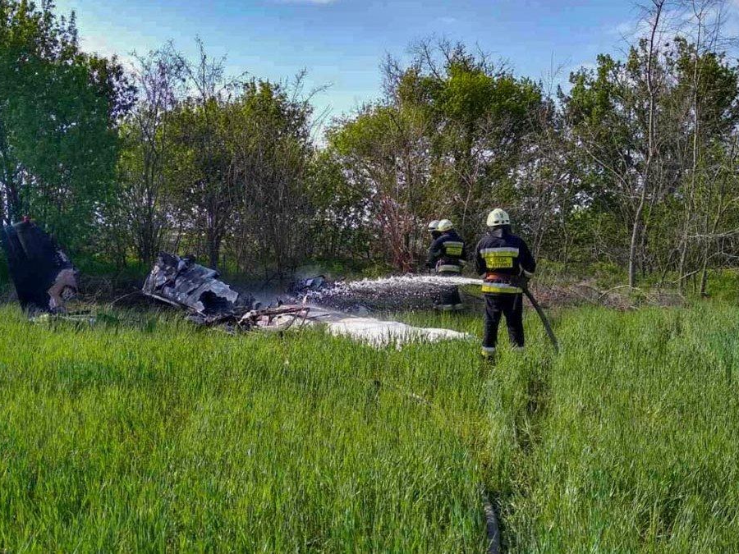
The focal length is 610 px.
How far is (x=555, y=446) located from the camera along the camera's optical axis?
3658mm

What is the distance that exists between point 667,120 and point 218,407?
15632 millimetres

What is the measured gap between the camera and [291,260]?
1443cm

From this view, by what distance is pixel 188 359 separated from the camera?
5648 mm

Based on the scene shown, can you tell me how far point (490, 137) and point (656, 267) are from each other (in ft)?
20.5

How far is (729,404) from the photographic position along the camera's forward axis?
4863 millimetres

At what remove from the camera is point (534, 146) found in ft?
54.0

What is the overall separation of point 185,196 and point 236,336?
779 cm

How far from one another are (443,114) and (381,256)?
4832 mm

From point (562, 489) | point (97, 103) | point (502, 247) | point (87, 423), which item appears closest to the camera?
point (562, 489)

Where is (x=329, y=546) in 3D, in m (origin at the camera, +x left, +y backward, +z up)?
(0.17, -2.59, -1.13)

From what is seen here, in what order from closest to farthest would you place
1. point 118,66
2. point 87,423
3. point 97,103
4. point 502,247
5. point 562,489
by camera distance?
point 562,489, point 87,423, point 502,247, point 97,103, point 118,66

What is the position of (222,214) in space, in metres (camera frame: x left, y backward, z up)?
(3.39, -14.05, 1.43)

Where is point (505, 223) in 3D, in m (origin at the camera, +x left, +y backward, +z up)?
(-1.51, -6.89, 0.59)

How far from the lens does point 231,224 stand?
14.1 m

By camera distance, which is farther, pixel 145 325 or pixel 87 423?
pixel 145 325

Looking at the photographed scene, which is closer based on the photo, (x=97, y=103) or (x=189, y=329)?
(x=189, y=329)

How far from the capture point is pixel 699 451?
3.63 m

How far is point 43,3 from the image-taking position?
40.4ft

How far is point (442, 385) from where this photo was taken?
5.32 m

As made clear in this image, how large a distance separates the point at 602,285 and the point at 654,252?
414cm

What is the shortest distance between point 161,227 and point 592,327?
947cm

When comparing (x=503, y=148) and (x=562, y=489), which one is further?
(x=503, y=148)
